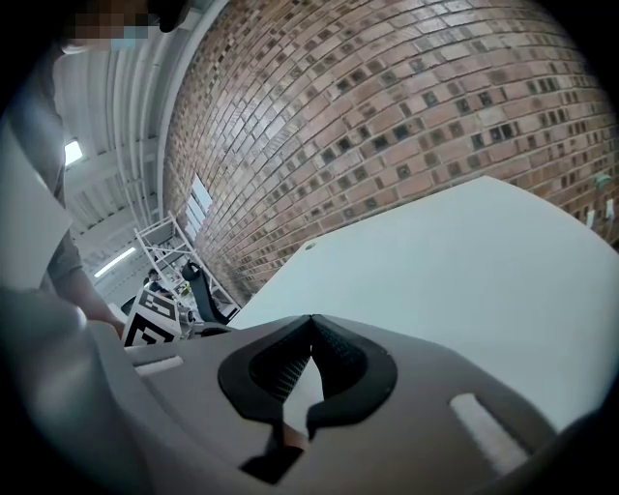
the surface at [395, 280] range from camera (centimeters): 21.4
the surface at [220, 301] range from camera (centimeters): 219.1
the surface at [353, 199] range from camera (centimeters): 54.7
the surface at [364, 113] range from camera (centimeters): 37.0
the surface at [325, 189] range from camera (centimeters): 58.1
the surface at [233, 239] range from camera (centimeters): 113.0
